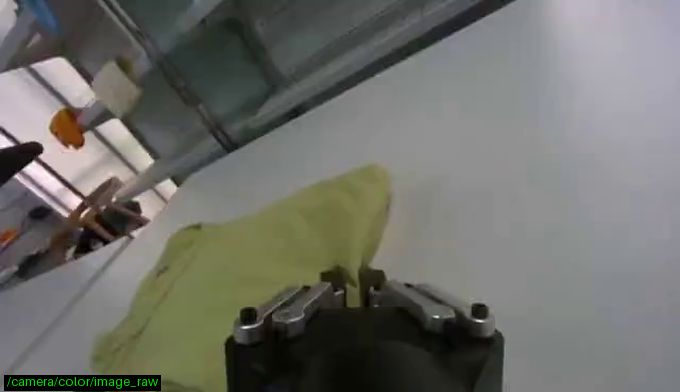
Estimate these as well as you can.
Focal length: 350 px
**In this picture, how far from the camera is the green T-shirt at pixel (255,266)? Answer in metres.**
0.307 meters

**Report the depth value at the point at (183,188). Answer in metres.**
0.738 meters

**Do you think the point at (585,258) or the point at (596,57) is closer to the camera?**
The point at (585,258)

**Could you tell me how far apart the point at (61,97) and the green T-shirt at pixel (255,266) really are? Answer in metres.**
3.306 meters

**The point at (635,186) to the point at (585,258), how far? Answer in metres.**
0.047 meters

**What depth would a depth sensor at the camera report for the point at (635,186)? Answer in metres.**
0.165 meters

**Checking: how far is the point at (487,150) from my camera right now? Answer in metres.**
0.251 meters

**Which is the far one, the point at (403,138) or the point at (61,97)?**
The point at (61,97)

